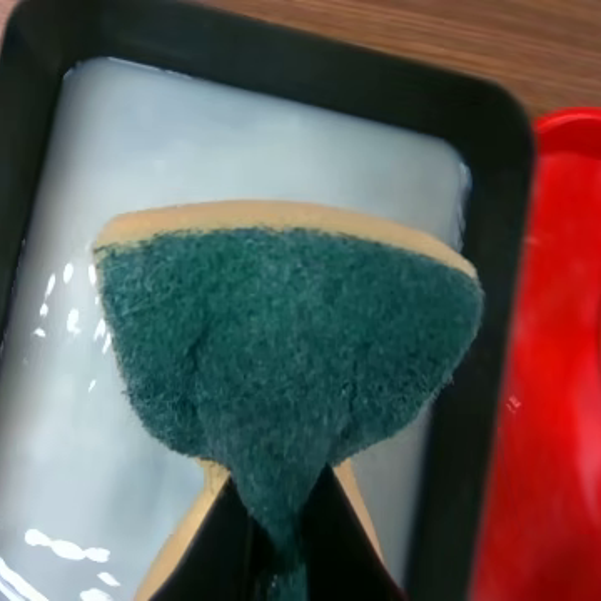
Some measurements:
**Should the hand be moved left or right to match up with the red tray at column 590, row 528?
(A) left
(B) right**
B

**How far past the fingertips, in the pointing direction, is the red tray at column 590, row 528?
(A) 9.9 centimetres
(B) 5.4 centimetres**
A

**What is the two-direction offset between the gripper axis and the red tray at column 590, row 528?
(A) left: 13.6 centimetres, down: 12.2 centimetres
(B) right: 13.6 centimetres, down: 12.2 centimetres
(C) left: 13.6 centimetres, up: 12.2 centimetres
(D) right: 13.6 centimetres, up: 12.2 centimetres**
B

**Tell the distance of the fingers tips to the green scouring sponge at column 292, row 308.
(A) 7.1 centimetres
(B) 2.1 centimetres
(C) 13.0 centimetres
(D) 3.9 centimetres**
D

